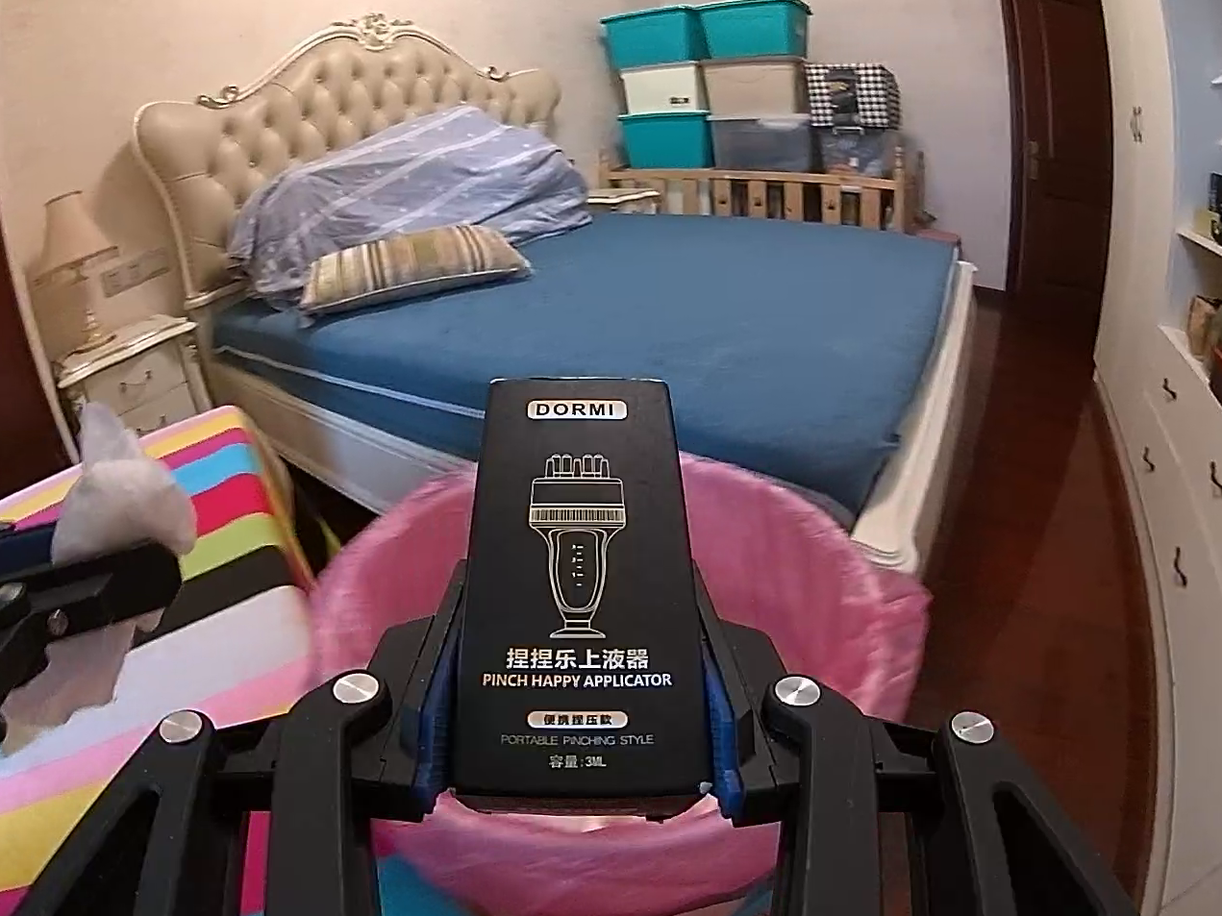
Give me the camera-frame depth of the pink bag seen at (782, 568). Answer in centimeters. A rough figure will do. About 28 cm.
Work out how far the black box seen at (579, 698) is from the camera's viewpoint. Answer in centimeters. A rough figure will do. About 8 cm.
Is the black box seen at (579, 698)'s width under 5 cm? Yes.
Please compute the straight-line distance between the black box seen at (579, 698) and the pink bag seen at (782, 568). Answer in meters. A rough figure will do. About 0.23 m.
